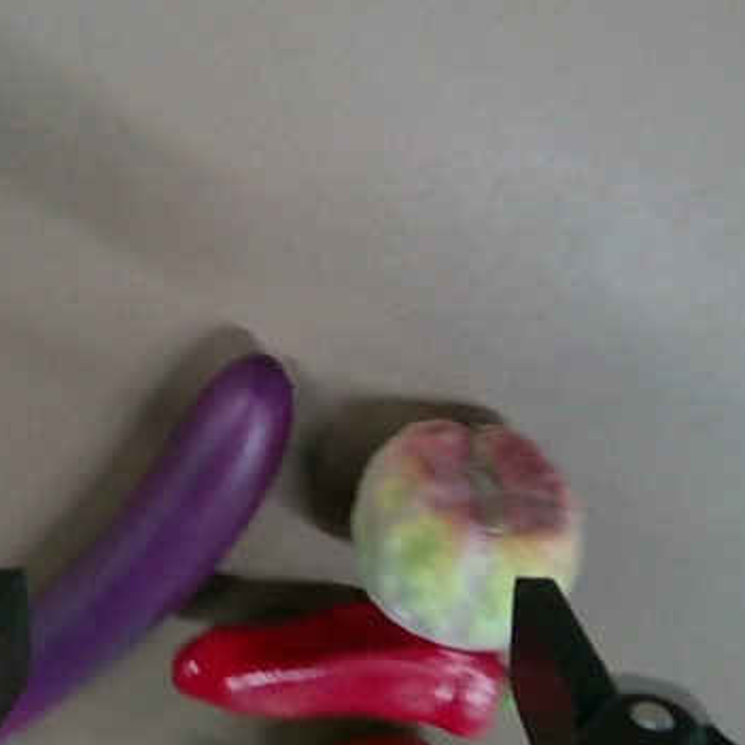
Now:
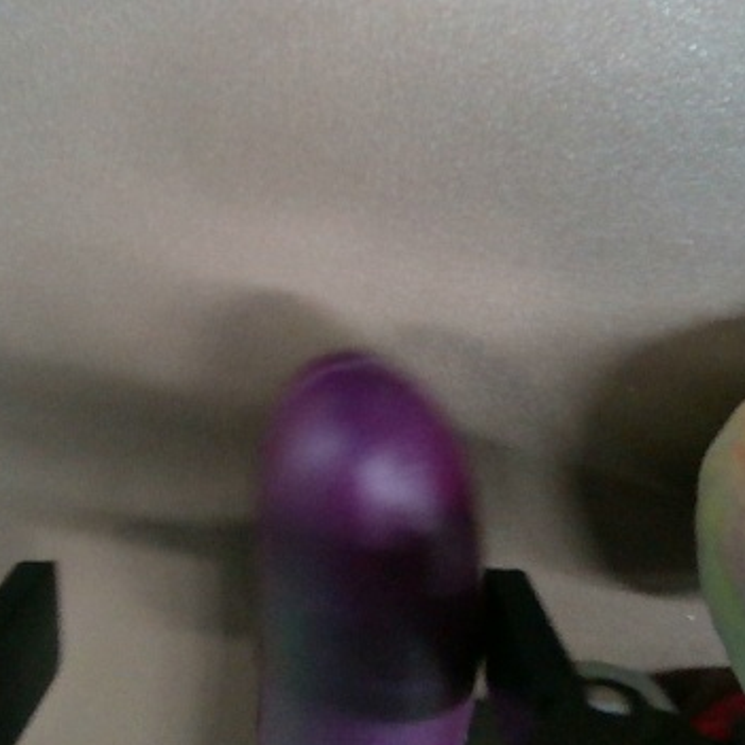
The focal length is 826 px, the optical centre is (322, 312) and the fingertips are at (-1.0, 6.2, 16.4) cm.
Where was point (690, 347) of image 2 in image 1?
[381, 406]
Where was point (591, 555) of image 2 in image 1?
[305, 501]
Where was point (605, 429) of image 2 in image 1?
[330, 435]
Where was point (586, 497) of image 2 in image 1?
[313, 469]
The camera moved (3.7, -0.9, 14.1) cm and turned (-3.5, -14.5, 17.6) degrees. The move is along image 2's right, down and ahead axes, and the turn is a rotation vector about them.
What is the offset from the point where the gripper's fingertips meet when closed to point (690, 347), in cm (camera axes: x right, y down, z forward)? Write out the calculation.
In image 1: (381, 406)
Lens distortion: small
With the camera's turn undone = (381, 406) rotated by (3.5, 14.5, -17.6) degrees = (615, 303)
Parallax in x = 615 − 690 = -75 px
Pixels from centre = 615 − 322 = 293 px
Depth = (focal length × move right − pixels from centre × move ahead) ÷ parallax = (826 × 3.7 − 293 × 14.1) ÷ (-75) = (3056.2 − 4131.3) ÷ (-75) = -1075.1 ÷ (-75) = 14.3 cm
Right of the camera = (x − centre x) × depth ÷ focal length = (690 − 322) × 14.3 ÷ 826 = 6.4 cm
Down from the camera = (y − centre y) × depth ÷ focal length = (347 − 312) × 14.3 ÷ 826 = 0.6 cm
From the fingertips = (right, down, depth) − fingertips = (6.4, 0.6, 14.3) − (-1.0, 6.2, 16.4) = (7.4, -5.6, -2.1) cm
Would closing now pinch that exact spot? no
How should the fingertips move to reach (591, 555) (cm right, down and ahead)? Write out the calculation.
In image 1: (305, 501)
Lens distortion: small
With the camera's turn undone = (305, 501) rotated by (3.5, 14.5, -17.6) degrees = (566, 419)
Parallax in y = 419 − 555 = -136 px
Pixels from centre = 419 − 312 = 107 px
Depth = (focal length × move down − pixels from centre × move ahead) ÷ parallax = (826 × (-0.9) − 107 × 14.1) ÷ (-136) = (-743.4 − 1508.7) ÷ (-136) = -2252.1 ÷ (-136) = 16.6 cm
Right of the camera = (x − centre x) × depth ÷ focal length = (591 − 322) × 16.6 ÷ 826 = 5.4 cm
Down from the camera = (y − centre y) × depth ÷ focal length = (555 − 312) × 16.6 ÷ 826 = 4.9 cm
From the fingertips = (right, down, depth) − fingertips = (5.4, 4.9, 16.6) − (-1.0, 6.2, 16.4) = (6.4, -1.3, 0.2) cm
Would closing now pinch that exact spot? no
